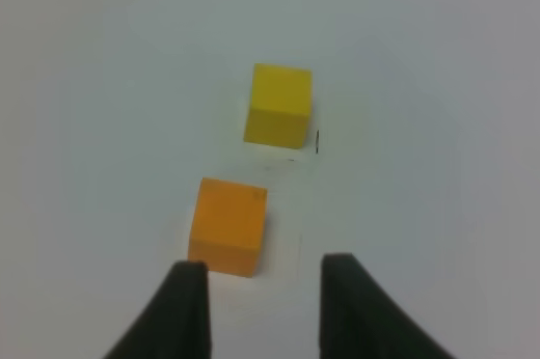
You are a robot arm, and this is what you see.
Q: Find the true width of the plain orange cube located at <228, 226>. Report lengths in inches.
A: 1.6
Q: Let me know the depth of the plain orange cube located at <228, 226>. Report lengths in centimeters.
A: 35.4
